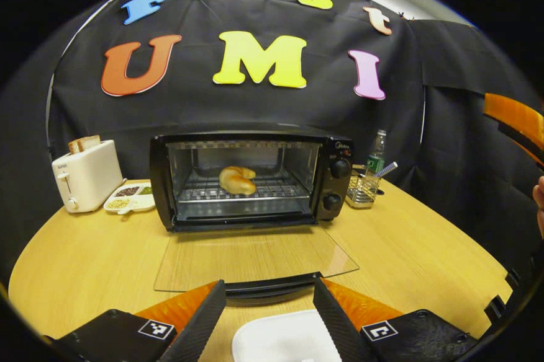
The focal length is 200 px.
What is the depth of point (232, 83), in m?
0.547
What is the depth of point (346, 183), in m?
0.330
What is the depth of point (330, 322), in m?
0.101
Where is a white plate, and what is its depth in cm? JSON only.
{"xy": [284, 346], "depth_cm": 14.9}
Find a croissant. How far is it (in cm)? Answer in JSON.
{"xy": [234, 175], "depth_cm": 32.9}
